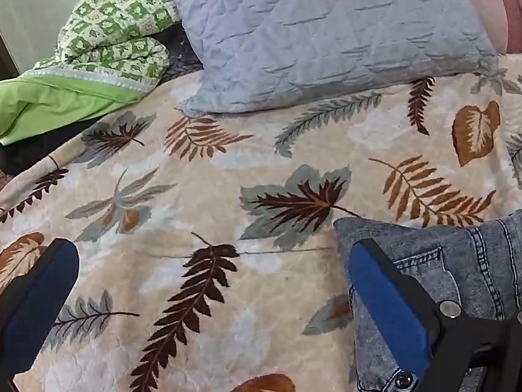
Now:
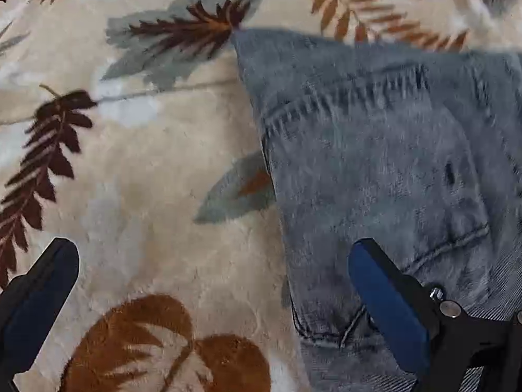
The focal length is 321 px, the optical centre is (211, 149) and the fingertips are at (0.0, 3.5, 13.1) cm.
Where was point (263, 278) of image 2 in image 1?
[340, 366]
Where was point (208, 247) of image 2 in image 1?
[309, 348]
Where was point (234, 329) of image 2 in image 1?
out of view
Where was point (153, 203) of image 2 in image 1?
[277, 321]
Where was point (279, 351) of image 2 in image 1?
out of view
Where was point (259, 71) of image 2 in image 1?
[351, 251]
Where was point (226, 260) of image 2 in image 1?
[319, 355]
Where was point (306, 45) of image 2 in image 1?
[378, 231]
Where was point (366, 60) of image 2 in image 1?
[410, 244]
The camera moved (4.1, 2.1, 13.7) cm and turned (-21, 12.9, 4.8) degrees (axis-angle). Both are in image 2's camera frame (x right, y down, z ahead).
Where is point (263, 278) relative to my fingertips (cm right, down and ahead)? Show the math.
In image 1: (340, 366)
Lens distortion: too large to triangulate
Depth by eye ≈ 16.1 cm
Right of the camera ≈ 2.8 cm
Down from the camera ≈ 7.0 cm
Offset = (right, down, depth) − fingertips = (2.8, 7.0, 16.1) − (0.0, 3.5, 13.1) = (2.8, 3.5, 3.0) cm
If I closed now, would that point be between the fingertips? no
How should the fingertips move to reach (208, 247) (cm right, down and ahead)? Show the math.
In image 1: (309, 348)
Lens distortion: too large to triangulate
Depth by eye ≈ 17.3 cm
Right of the camera ≈ -0.2 cm
Down from the camera ≈ 5.5 cm
Offset = (right, down, depth) − fingertips = (-0.2, 5.5, 17.3) − (0.0, 3.5, 13.1) = (-0.2, 2.0, 4.2) cm
If I closed now, would that point be between the fingertips? no
